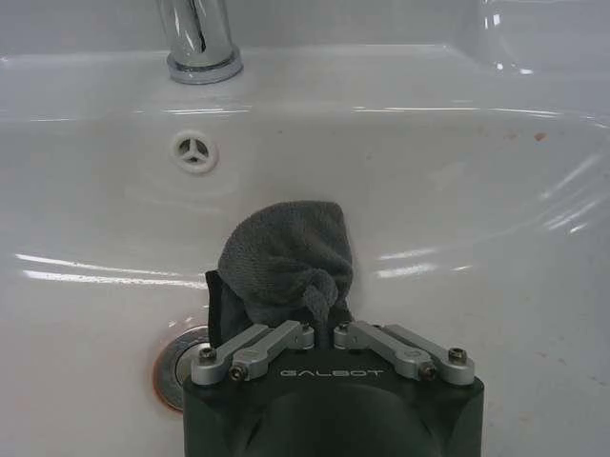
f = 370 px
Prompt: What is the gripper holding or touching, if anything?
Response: It appears to be gripping a grey cloth.

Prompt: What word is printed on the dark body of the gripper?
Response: It says GALBOT.

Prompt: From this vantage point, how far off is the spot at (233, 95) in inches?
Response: 9.4 in

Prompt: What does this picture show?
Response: A robot gripper is working with a grey cloth in a white sink, with a chrome tap at the top and a drain partly hidden near the bottom.

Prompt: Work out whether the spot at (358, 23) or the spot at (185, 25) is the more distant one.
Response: the spot at (358, 23)

